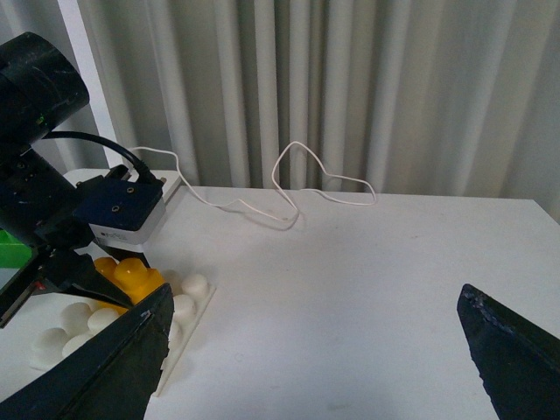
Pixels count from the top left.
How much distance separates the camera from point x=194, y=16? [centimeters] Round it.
52 cm.
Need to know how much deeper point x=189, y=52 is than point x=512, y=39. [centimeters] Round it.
8 cm.
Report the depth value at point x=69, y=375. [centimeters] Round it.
6 cm.
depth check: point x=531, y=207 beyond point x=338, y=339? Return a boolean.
True
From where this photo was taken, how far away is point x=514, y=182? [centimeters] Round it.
60 cm.
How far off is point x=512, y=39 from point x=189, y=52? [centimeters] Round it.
47 cm.
